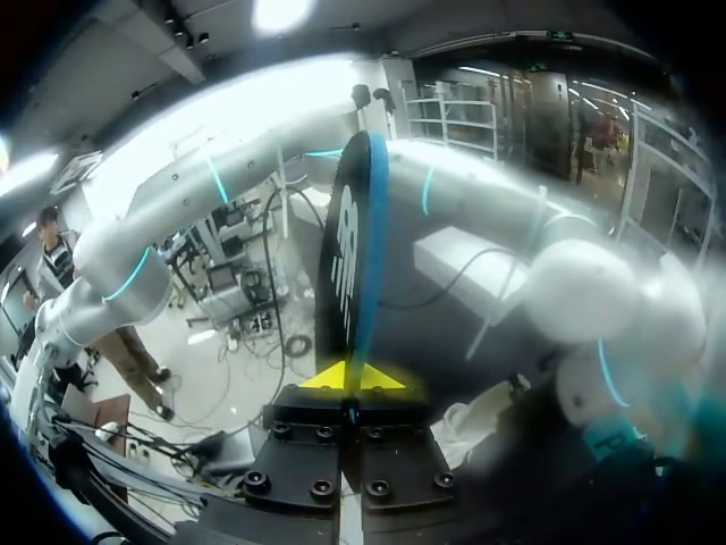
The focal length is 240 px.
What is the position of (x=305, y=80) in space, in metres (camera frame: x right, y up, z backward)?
(-0.885, 3.449, -3.173)

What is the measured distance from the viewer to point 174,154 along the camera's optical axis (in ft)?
4.33

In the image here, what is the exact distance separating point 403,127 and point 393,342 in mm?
5028

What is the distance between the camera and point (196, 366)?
5.143 feet

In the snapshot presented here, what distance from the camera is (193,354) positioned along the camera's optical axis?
1.66 meters

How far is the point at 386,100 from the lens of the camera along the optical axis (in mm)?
3813

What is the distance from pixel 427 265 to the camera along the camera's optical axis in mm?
785

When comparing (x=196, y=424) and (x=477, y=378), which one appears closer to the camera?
(x=477, y=378)

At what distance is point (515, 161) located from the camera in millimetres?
2664

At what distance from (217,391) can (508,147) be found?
14.045 ft

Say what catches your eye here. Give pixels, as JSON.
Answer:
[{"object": "insole", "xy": [354, 243]}]

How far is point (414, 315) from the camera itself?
688mm

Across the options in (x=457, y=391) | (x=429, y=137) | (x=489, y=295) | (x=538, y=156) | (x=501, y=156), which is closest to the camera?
(x=457, y=391)

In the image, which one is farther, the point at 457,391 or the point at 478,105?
the point at 478,105

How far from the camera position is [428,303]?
27.97 inches

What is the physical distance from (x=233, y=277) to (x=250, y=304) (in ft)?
0.91

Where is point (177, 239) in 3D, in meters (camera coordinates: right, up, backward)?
(-1.524, 0.298, -1.626)

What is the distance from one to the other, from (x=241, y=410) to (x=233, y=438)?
19.49 inches
